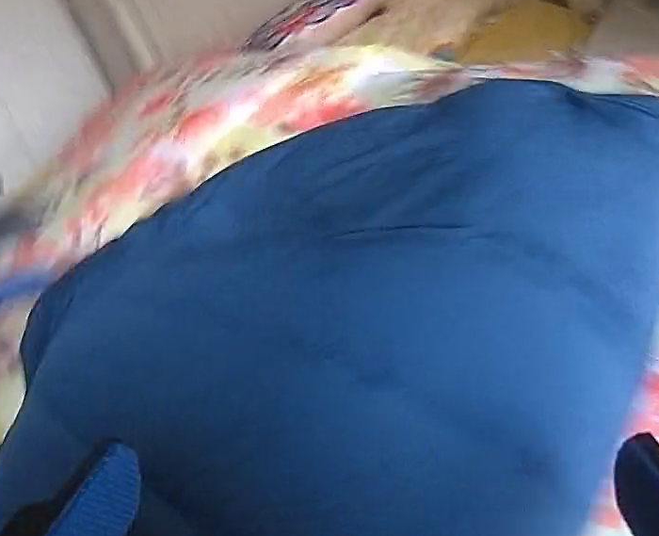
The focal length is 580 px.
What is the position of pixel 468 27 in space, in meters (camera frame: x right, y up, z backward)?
(0.261, 0.466, -1.030)

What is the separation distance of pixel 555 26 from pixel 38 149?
1.98 metres

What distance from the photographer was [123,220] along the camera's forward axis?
1.582 feet

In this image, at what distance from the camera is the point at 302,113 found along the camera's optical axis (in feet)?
1.82

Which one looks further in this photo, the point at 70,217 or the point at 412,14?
the point at 412,14

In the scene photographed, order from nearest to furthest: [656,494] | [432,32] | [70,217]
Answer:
[656,494] → [70,217] → [432,32]

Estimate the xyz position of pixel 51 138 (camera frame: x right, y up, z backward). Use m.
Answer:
(-1.150, 0.529, -2.151)

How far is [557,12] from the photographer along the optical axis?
97.6 cm

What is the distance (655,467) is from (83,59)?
8.345 ft

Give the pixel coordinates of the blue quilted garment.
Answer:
[352, 339]

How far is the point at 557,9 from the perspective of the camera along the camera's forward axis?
0.99m

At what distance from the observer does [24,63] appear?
201.1 centimetres

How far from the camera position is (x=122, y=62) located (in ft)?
6.58

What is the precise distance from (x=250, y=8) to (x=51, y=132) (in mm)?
1176

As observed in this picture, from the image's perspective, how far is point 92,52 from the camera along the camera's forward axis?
2.12 meters

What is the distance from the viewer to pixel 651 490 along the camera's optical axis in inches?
3.37

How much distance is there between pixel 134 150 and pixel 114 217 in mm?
93
